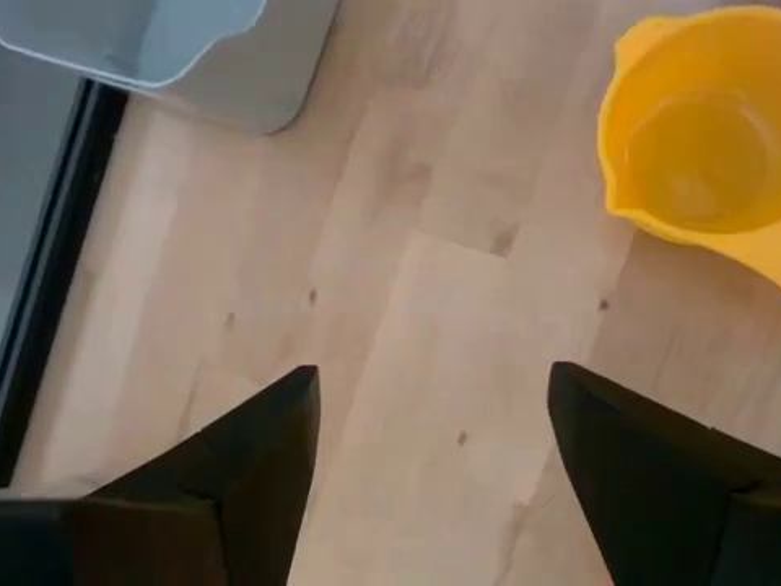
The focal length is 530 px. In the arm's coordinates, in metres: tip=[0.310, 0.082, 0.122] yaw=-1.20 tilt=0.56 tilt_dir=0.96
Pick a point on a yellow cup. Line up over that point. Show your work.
Yellow cup: pixel (746, 173)
Going straight down, the gripper lands at: (512, 371)
Offset right in the picture: about 0.092 m
Offset up in the picture: about 0.077 m
Picture right, in the arm's axes = (cos(yaw), sin(yaw)) = (cos(-1.20), sin(-1.20)) = (0.362, -0.932)
Picture up, in the arm's axes = (-sin(yaw), cos(yaw)) = (0.932, 0.362)
Move = offset right * picture right + offset up * picture up = 0.092 * (0.362, -0.932) + 0.077 * (0.932, 0.362) = (0.105, -0.058) m
New position = tip + move = (0.310, 0.082) + (0.105, -0.058) = (0.415, 0.024) m
Length of the move = sqrt(0.105^2 + (-0.058)^2) = 0.120 m
Already lined up (within 0.02 m)? 0.120 >= 0.02, so no
